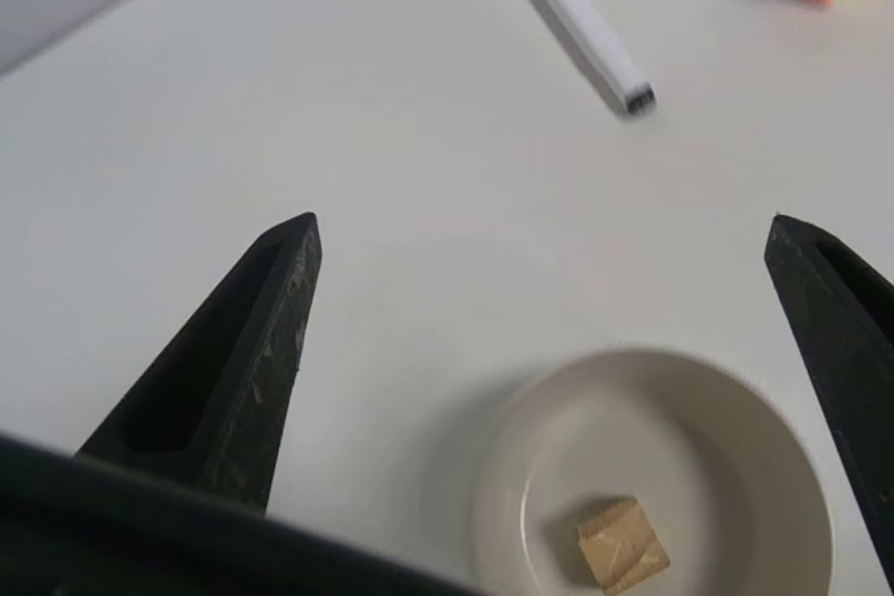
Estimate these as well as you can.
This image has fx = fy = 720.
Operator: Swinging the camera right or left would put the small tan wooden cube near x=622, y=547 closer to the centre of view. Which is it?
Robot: Right.
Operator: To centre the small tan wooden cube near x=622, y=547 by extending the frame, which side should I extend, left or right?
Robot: Right.
